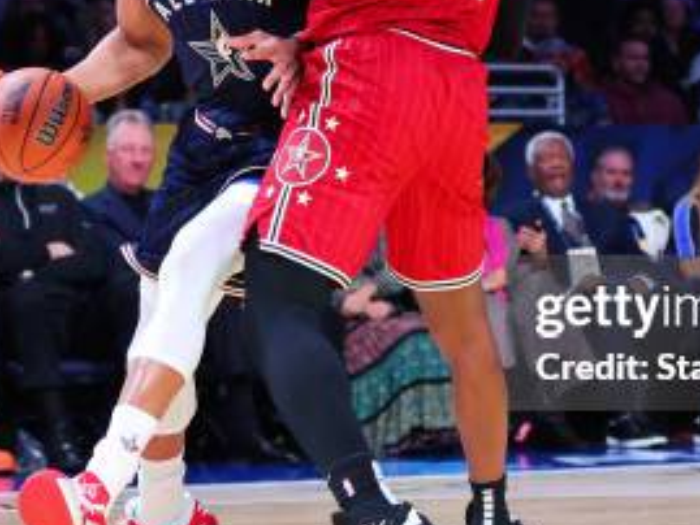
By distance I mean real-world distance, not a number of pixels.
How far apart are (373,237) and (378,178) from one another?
0.14 meters

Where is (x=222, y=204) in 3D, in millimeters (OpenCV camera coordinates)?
(-287, -132, 5669)

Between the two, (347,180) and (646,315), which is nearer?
(347,180)

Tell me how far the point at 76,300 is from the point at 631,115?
11.9ft

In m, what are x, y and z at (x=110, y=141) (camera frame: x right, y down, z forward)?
(-0.98, -0.49, 10.29)

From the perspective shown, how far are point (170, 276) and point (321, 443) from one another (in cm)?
71

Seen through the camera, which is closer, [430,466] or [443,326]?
[443,326]

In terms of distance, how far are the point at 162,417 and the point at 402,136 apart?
91 cm

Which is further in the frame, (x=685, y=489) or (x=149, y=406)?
(x=685, y=489)

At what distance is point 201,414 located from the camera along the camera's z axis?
10.5 m

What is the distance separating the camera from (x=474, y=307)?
18.6 ft

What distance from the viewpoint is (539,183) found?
35.5 ft

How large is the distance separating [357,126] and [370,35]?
0.22 m

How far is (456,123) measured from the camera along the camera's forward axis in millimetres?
5335

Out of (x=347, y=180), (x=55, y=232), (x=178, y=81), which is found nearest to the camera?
(x=347, y=180)

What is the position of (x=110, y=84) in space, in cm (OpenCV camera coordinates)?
(-58, -43, 606)

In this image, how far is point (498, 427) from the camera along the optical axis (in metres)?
5.75

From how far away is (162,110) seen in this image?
1125 centimetres

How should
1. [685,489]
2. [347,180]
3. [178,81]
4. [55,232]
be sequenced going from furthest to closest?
[178,81], [55,232], [685,489], [347,180]

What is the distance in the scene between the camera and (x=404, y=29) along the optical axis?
527 centimetres

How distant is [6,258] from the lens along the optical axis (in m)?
10.3

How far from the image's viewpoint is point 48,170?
5.94 m

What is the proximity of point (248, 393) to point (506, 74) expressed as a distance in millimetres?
2418
